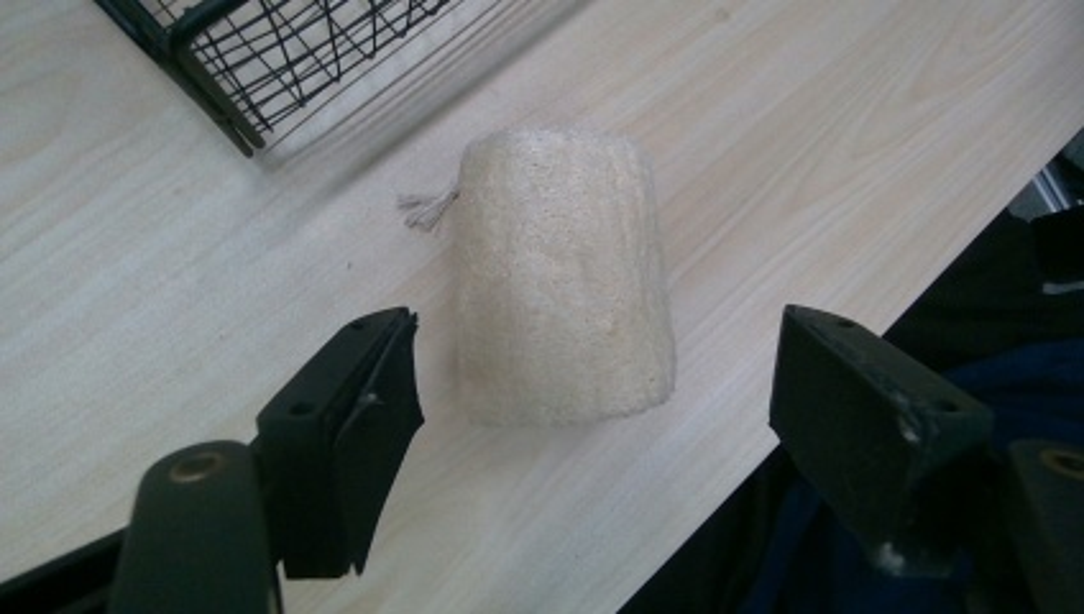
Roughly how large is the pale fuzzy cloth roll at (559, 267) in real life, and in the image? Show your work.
Actual size ≈ 7.4 cm
Opposite edges: (551, 131), (570, 420)
Size in pixels = sqrt((570 - 551)^2 + (420 - 131)^2) = 290 px
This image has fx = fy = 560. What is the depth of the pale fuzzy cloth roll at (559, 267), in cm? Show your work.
Distance from the camera = focal length * actual size / size in pixels = 560 * 7.4 / 290 = 14.3 cm
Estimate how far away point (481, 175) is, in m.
0.147
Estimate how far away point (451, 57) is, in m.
0.191
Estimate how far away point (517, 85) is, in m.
0.198
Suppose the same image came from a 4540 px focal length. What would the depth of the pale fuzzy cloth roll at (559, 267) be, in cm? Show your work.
Distance from the camera = focal length * actual size / size in pixels = 4540 * 7.4 / 290 = 115.8 cm
